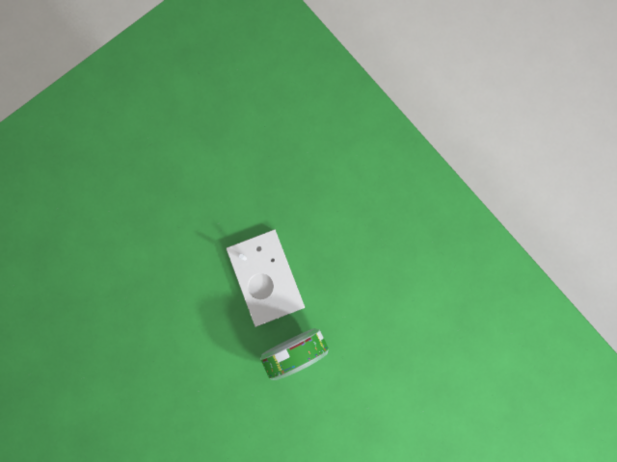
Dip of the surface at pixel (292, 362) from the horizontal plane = 5°
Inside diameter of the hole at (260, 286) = 3.6 cm
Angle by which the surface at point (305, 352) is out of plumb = 69°
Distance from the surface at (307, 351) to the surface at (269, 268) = 13.5 cm
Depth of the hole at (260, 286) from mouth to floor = 1.2 cm
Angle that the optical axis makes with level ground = 82°
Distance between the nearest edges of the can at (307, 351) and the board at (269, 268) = 3.0 cm
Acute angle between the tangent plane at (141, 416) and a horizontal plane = 0°
